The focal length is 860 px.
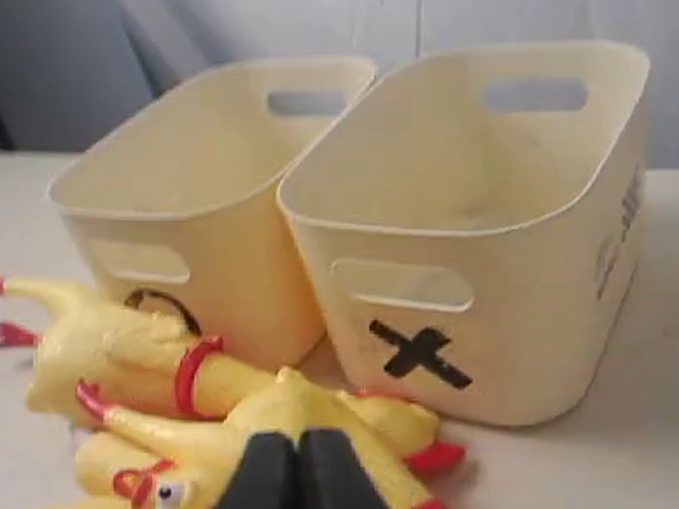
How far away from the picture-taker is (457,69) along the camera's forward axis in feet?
2.074

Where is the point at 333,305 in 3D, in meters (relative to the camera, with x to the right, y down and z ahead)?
(-0.004, 0.029, 0.494)

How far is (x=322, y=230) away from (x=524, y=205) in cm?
26.8

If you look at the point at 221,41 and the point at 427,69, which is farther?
the point at 221,41

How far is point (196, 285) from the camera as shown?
525mm

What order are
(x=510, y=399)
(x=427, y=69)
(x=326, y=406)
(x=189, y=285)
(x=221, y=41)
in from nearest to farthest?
(x=326, y=406)
(x=510, y=399)
(x=189, y=285)
(x=427, y=69)
(x=221, y=41)

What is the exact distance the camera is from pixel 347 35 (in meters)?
0.921

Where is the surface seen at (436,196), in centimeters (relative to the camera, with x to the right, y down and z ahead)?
(7.4, -4.4, 66.3)

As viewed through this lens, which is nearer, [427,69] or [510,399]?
[510,399]

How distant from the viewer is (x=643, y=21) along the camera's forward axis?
75.8 cm

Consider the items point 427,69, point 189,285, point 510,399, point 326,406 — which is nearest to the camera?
point 326,406

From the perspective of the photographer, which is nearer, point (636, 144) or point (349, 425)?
point (349, 425)

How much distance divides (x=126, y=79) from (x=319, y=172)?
84.0 centimetres

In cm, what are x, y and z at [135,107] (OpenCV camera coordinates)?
(-31.5, -22.7, 132.0)

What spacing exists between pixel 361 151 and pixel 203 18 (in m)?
0.513

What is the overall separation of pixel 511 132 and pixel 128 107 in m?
0.834

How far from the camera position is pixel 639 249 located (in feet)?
1.940

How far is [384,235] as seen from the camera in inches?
17.10

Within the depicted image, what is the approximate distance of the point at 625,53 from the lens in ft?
1.851

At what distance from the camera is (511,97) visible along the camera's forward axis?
70.7cm

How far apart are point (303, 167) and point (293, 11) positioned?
0.468 metres

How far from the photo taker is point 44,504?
1.688 ft

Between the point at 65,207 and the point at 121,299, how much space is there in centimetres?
8.0
